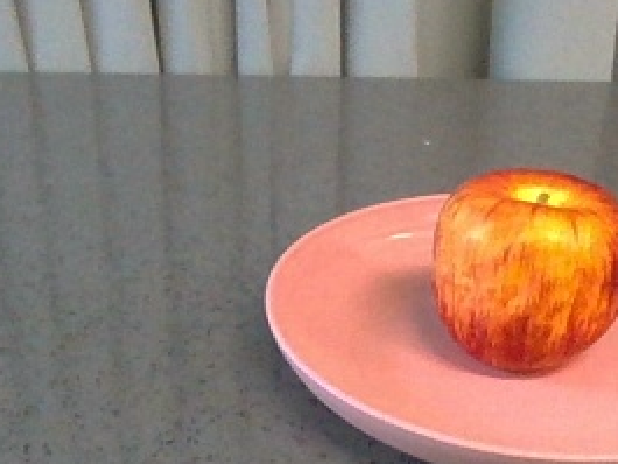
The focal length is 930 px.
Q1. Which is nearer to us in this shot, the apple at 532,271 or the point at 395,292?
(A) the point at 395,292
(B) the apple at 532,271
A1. B

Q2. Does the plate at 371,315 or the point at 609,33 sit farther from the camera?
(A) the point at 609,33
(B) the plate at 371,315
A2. A

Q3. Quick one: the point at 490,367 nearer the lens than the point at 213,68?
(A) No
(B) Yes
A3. B

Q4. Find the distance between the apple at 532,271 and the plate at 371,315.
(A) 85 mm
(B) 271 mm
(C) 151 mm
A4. A

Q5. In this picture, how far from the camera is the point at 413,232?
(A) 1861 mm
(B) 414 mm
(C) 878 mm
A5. B

